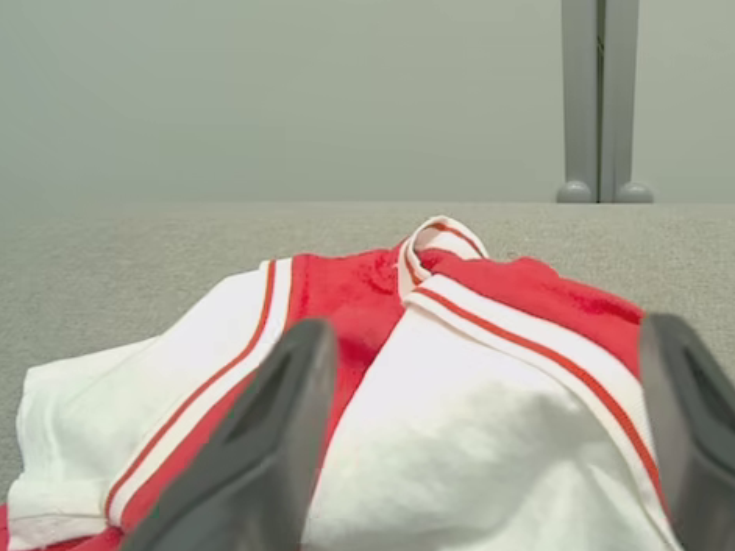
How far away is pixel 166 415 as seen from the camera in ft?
0.963

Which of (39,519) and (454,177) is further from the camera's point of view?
(454,177)

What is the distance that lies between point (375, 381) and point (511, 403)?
0.049m

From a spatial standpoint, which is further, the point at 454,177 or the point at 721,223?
the point at 454,177

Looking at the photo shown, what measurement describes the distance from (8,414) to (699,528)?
1.146 feet

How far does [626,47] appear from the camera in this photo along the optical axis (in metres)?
0.763

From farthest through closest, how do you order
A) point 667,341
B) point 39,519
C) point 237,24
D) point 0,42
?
1. point 0,42
2. point 237,24
3. point 39,519
4. point 667,341

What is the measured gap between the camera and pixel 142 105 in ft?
3.189

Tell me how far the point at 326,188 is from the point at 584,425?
0.758 m

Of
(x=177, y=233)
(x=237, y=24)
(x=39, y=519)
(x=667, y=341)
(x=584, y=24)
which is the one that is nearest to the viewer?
(x=667, y=341)

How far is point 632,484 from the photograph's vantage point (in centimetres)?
20.9

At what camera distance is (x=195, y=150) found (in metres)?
0.983

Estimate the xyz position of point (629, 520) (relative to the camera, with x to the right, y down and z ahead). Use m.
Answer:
(0.073, 0.069, 0.209)

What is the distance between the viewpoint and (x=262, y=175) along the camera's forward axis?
0.973 metres

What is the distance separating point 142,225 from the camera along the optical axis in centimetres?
54.3

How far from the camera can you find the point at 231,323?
1.162 ft

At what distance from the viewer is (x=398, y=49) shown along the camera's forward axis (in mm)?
841

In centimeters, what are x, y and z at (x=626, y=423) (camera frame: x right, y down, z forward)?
(7.3, 4.2, 21.0)

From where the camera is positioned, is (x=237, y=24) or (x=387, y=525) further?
(x=237, y=24)

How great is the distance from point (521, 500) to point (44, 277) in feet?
1.192

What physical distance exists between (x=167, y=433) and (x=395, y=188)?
665mm

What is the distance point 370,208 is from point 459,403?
31.2 cm

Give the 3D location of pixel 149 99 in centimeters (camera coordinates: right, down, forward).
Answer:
(-26.2, -21.2, 96.5)
